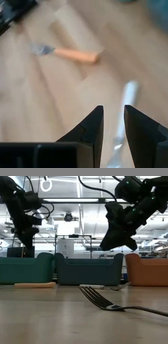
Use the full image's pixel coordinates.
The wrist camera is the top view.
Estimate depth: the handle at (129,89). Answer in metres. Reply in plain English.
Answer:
The range from the camera to the handle at (129,89) is 0.220 metres.
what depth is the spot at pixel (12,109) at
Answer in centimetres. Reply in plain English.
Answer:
The camera is separated from the spot at pixel (12,109) by 34.7 centimetres.
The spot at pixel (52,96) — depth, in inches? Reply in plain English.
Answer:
The spot at pixel (52,96) sits 12.0 inches from the camera.
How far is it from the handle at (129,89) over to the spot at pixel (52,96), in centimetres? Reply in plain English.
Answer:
The direct distance between the handle at (129,89) and the spot at pixel (52,96) works out to 15.3 centimetres.
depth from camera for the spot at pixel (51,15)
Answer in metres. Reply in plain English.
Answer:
Seen from the camera, the spot at pixel (51,15) lies at a depth of 0.411 metres.
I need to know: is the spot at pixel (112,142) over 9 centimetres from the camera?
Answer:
Yes.
